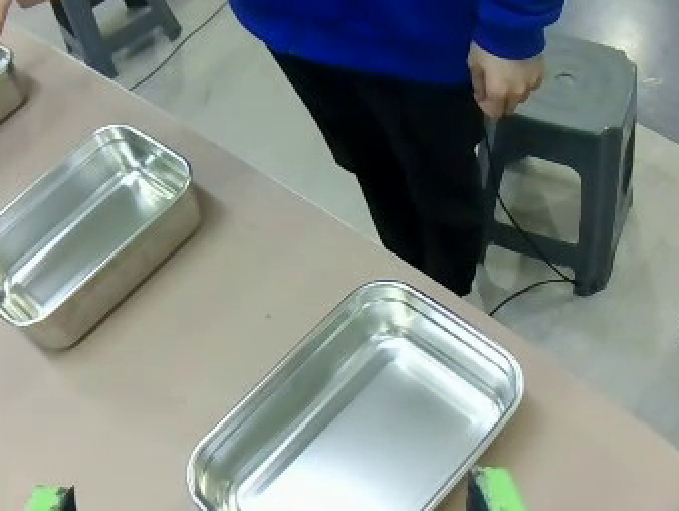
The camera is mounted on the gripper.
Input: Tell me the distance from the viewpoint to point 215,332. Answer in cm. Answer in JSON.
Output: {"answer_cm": 52}
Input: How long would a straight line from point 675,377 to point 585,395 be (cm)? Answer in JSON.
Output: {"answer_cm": 103}
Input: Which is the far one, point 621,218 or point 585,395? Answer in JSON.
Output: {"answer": "point 621,218"}
